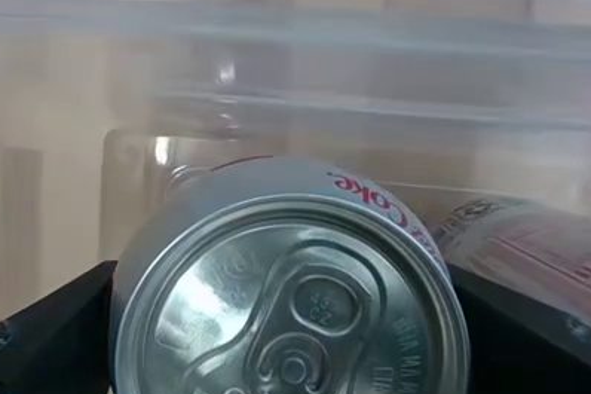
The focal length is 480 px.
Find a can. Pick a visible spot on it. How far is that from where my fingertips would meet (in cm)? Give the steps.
Where the fingertips would meet: pixel (279, 287), depth: about 10.9 cm
Can: pixel (288, 342), depth: about 8.1 cm
Forward = object depth - fingertip depth = 8.1 - 10.9 = -2.8 cm
Right of the fingertips: about -0.1 cm
Down from the fingertips: about 0.5 cm
Straight-line distance = sqrt(forward^2 + right^2 + down^2) = sqrt((-2.8)^2 + (-0.1)^2 + 0.5^2) = 2.8 cm
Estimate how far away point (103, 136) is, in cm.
20.2
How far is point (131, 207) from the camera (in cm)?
20.6
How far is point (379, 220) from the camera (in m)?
0.080
